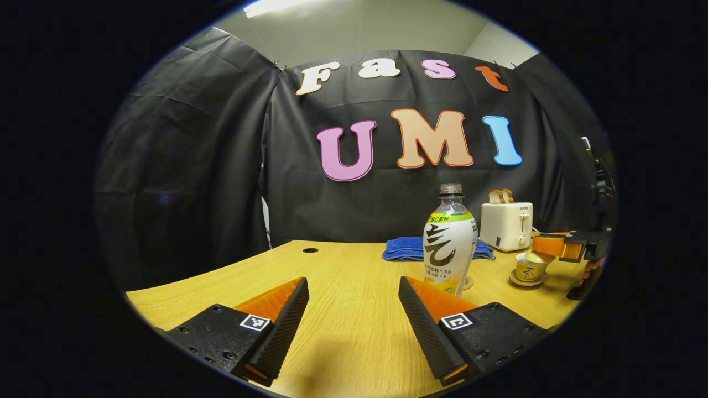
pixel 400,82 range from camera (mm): 717
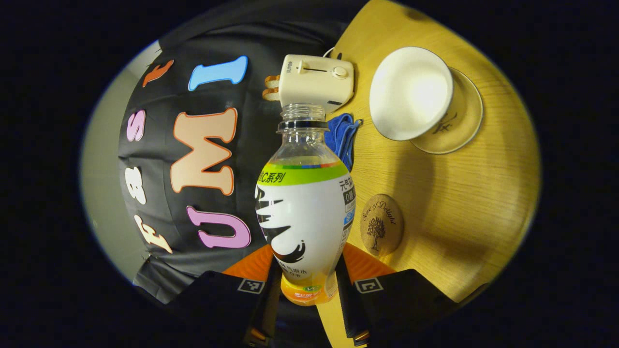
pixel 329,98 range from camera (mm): 282
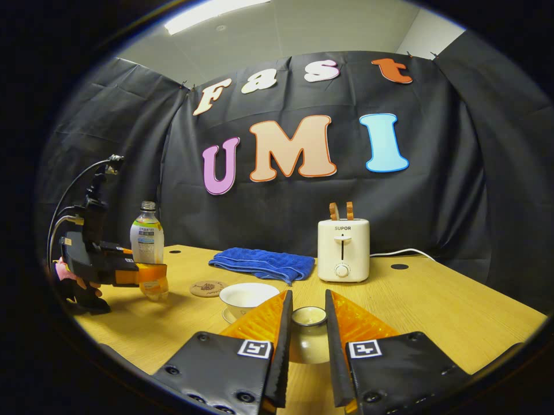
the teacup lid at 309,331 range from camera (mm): 99
